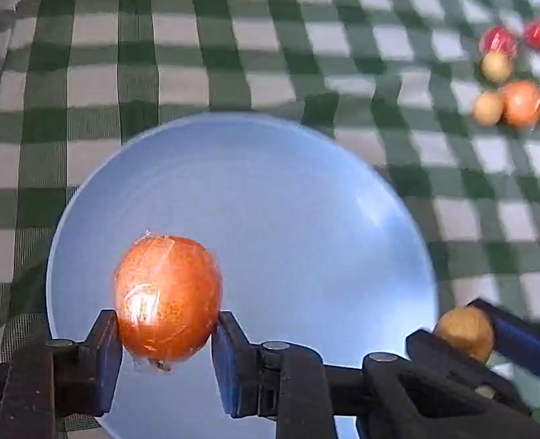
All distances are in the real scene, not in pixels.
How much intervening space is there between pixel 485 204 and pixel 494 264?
46 millimetres

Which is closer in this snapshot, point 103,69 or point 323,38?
point 103,69

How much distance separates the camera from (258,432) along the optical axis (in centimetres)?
21.5

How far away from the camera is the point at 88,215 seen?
0.749 ft

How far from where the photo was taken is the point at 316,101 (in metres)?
0.323

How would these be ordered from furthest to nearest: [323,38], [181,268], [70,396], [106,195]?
1. [323,38]
2. [106,195]
3. [181,268]
4. [70,396]

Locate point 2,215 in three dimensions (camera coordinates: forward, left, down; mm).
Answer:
(237, 142, -1)

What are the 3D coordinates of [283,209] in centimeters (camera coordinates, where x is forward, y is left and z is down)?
(27.5, -0.8, -0.5)

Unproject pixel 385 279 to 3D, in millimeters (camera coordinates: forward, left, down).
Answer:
(265, -64, 33)

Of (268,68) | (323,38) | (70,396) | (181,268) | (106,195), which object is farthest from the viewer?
(323,38)

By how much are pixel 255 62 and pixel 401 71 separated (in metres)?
0.119

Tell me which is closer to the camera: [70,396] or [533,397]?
[70,396]

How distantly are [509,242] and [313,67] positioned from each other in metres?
0.189

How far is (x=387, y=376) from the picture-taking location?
0.307 ft

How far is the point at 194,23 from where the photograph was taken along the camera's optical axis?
0.341m

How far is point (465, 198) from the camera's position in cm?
32.5

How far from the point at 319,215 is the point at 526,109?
22.1 cm

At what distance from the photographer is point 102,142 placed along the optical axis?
27.5 cm

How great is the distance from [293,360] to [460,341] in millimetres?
99

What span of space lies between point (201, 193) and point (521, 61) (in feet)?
1.176

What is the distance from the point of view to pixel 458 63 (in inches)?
15.58

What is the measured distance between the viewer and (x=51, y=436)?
0.063m

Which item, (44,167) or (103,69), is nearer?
(44,167)
